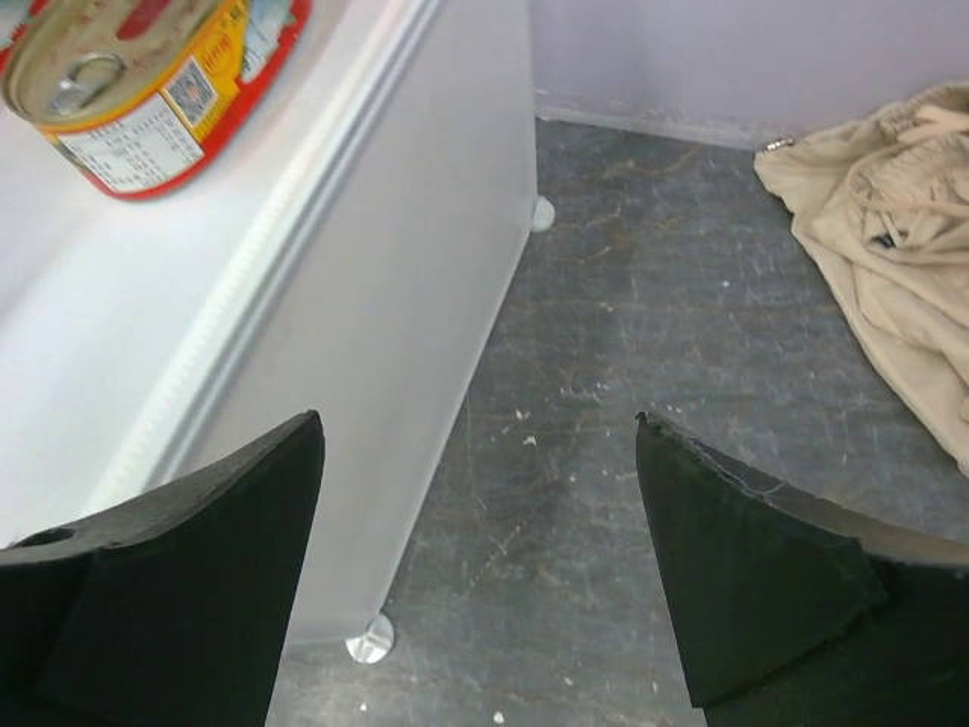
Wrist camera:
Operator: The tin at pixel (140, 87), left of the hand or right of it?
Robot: Measured against the claw, the tin at pixel (140, 87) lies left.
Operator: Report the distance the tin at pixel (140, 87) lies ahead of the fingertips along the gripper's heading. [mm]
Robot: The approach depth from the fingertips to the tin at pixel (140, 87) is about 123 mm.
